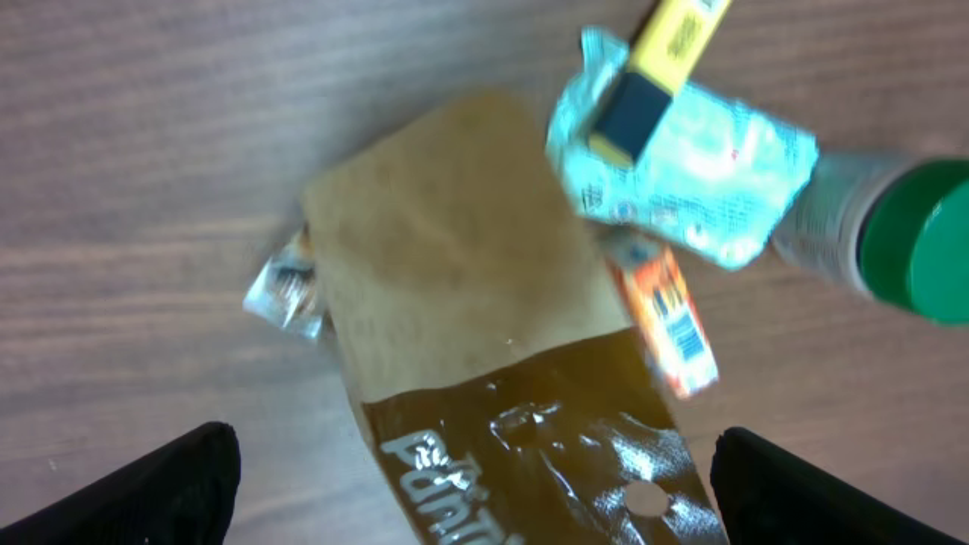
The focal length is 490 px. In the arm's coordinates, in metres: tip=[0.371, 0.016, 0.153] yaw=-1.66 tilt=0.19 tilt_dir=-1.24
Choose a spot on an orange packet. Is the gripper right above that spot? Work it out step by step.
Orange packet: pixel (651, 282)
Spot straight below the gripper: (425, 232)
Offset right in the picture ≈ 0.091 m
Offset up in the picture ≈ -0.010 m
Picture right, in the arm's axes = (cos(yaw), sin(yaw)) = (cos(-1.66), sin(-1.66)) = (-0.089, -0.996)
Picture up, in the arm's axes = (-sin(yaw), cos(yaw)) = (0.996, -0.089)
Move = offset right * picture right + offset up * picture up = 0.091 * (-0.089, -0.996) + (-0.010) * (0.996, -0.089) = (-0.018, -0.090) m
New position = tip + move = (0.371, 0.016) + (-0.018, -0.090) = (0.353, -0.074) m
Distance to move = sqrt((-0.018)^2 + (-0.090)^2) = 0.092 m
Lined up (within 0.02 m)? 0.092 >= 0.02, so no
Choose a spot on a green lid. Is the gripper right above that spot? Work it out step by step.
Green lid: pixel (913, 255)
Spot straight below the gripper: (425, 232)
Offset right in the picture ≈ 0.180 m
Offset up in the picture ≈ 0.008 m (measured in the arm's xy plane; from this camera angle, the point appears below the landing spot)
Picture right, in the arm's axes = (cos(yaw), sin(yaw)) = (cos(-1.66), sin(-1.66)) = (-0.089, -0.996)
Picture up, in the arm's axes = (-sin(yaw), cos(yaw)) = (0.996, -0.089)
Move = offset right * picture right + offset up * picture up = 0.180 * (-0.089, -0.996) + 0.008 * (0.996, -0.089) = (-0.008, -0.180) m
New position = tip + move = (0.371, 0.016) + (-0.008, -0.180) = (0.363, -0.164) m
Distance to move = sqrt((-0.008)^2 + (-0.180)^2) = 0.180 m
Lined up (within 0.02 m)? 0.180 >= 0.02, so no
